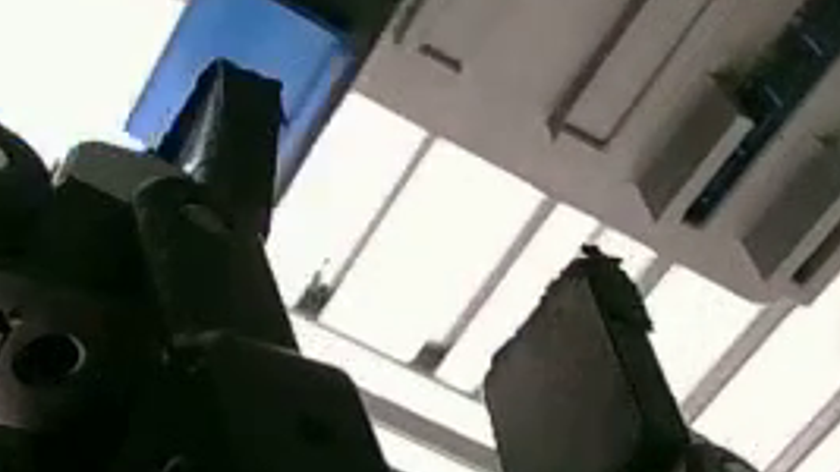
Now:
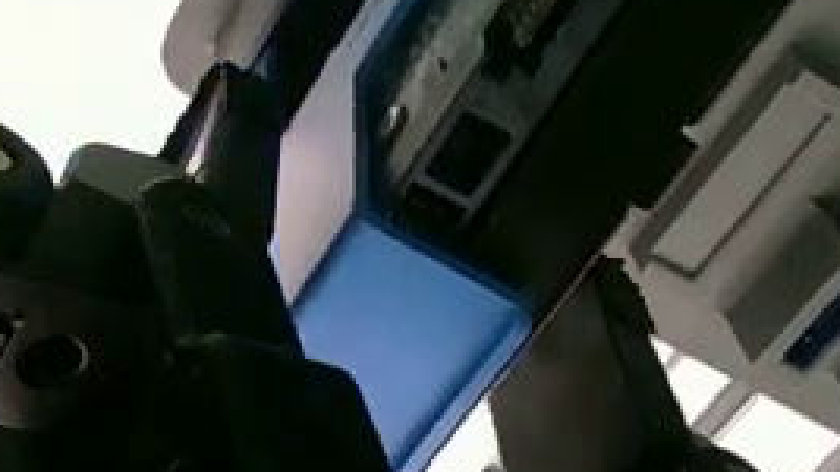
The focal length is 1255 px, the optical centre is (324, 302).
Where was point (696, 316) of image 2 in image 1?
[611, 188]
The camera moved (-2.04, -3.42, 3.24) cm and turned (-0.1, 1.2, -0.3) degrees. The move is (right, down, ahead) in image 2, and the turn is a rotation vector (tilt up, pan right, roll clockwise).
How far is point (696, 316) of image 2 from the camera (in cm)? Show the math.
Same point in image 1: (611, 188)
Lens distortion: small
Without the rotation = (611, 188) rotated by (0.1, -1.2, 0.3) degrees = (584, 188)
Shift in y = 188 - 316 = -128 px
Pixels from centre = 188 - 302 = -114 px
Depth = (focal length * move down - pixels from centre * move ahead) / shift = (1255 * (-3.42) - (-114) * 3.24) / (-128) = (-4292.1 - (-369.36)) / (-128) = -3922.74 / (-128) = 30.6 cm
